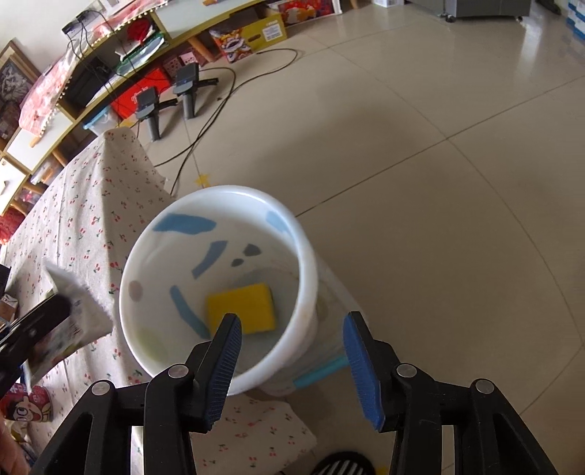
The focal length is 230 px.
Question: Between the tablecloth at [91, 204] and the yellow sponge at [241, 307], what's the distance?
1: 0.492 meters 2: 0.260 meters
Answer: 2

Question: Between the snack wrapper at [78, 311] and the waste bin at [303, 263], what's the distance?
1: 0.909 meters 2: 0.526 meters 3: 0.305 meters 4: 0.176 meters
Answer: 4

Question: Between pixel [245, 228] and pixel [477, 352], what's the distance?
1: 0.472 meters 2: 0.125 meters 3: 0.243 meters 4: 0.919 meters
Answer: 1

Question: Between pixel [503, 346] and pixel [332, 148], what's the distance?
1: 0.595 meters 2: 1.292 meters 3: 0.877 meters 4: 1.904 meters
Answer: 1

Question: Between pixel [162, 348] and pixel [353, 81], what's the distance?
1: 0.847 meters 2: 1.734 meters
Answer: 1

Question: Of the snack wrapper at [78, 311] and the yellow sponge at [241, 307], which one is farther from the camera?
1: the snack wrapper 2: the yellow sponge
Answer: 2

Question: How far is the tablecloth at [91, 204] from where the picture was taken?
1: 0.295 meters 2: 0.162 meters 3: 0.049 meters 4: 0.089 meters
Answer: 1

